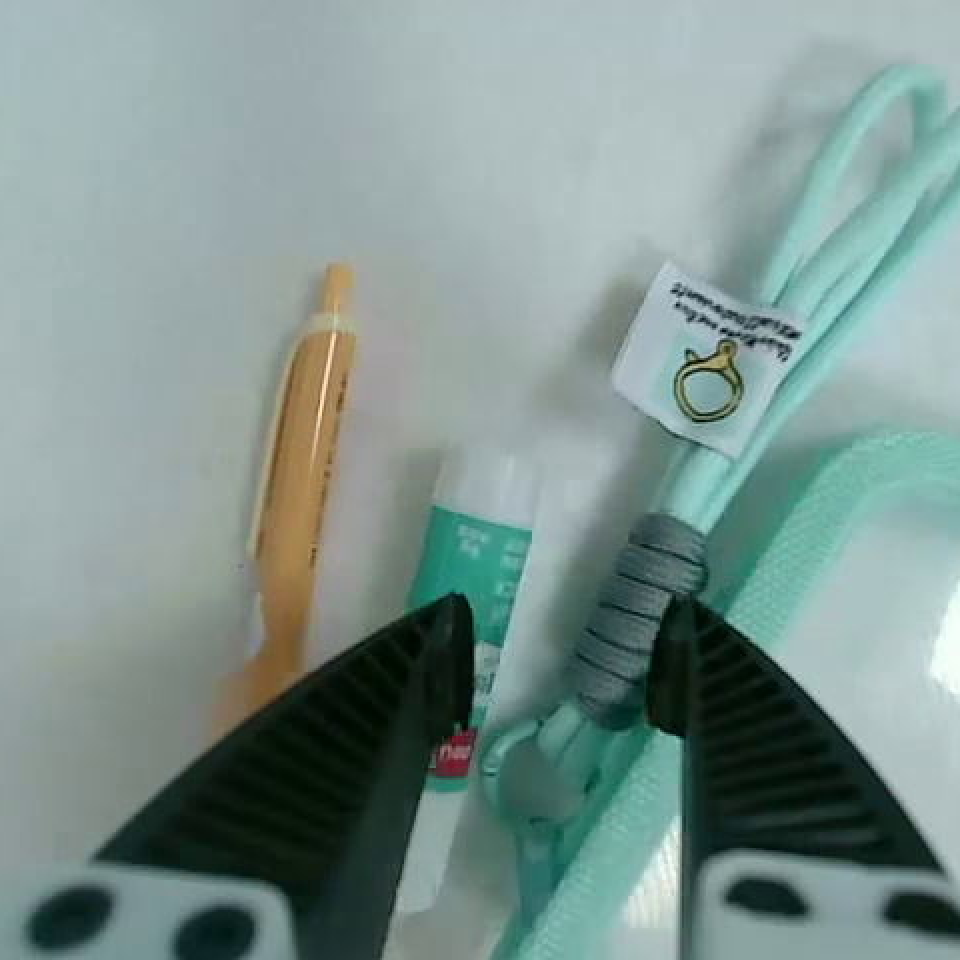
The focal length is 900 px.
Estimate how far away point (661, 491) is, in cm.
19.2
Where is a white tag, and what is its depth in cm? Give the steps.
Location: (703, 365)
Edge pixels: (632, 324), (773, 394)
Size in pixels = √((773 - 632)² + (394 - 324)²) = 157 px
Physical size ≈ 3.3 cm
Distance = focal length × physical size / size in pixels = 900 × 3.3 / 157 = 18.9 cm
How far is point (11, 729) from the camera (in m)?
0.210
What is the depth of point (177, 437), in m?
0.213
